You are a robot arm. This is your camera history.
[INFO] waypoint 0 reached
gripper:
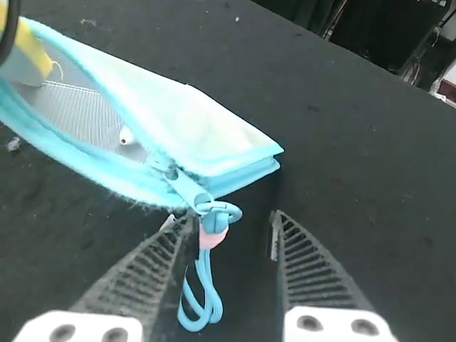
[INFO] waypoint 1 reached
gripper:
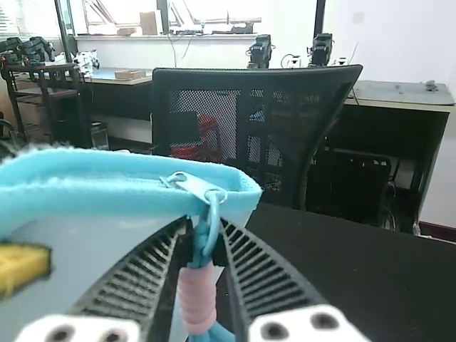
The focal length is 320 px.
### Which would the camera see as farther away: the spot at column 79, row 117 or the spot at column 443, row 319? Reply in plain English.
That's the spot at column 79, row 117.

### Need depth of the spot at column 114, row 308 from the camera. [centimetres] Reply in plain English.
Somewhere near 8.3 centimeters.

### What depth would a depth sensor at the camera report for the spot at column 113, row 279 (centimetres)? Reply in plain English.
Around 9.1 centimeters.

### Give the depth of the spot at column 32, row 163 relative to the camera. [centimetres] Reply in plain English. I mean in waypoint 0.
Estimated at 26.6 centimeters.

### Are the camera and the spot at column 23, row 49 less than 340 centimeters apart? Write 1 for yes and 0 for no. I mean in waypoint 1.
1

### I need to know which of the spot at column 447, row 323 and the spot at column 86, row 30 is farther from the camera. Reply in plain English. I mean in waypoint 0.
The spot at column 86, row 30 is deeper.

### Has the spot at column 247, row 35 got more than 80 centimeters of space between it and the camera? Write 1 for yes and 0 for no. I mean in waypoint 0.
0

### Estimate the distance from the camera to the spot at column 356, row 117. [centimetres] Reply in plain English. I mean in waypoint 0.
It's 34.5 centimeters away.

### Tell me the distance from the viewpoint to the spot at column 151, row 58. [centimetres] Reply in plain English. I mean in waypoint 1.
I'd estimate 233.7 centimeters.

